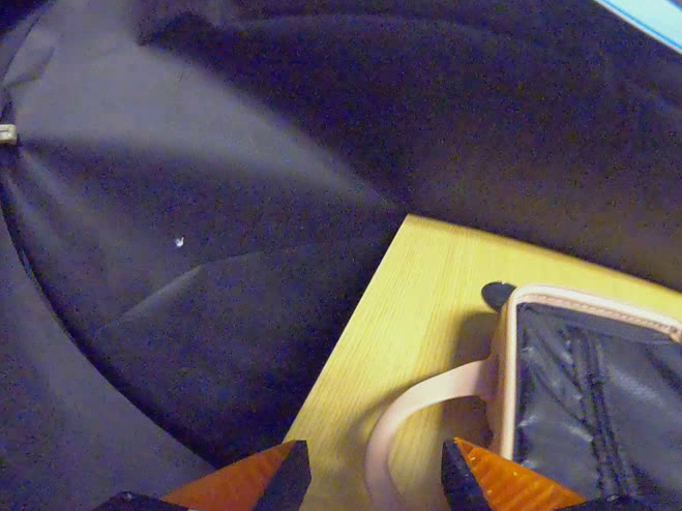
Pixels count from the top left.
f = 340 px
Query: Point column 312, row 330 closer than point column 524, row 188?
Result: no
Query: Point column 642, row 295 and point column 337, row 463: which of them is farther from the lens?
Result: My answer is point column 642, row 295.
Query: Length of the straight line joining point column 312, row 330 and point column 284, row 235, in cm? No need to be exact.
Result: The distance is about 14 cm.
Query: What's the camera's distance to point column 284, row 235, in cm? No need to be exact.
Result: It's roughly 41 cm from the lens.
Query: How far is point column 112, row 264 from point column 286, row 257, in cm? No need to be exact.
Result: approx 23 cm
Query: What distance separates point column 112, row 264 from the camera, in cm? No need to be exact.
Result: The depth is 35 cm.
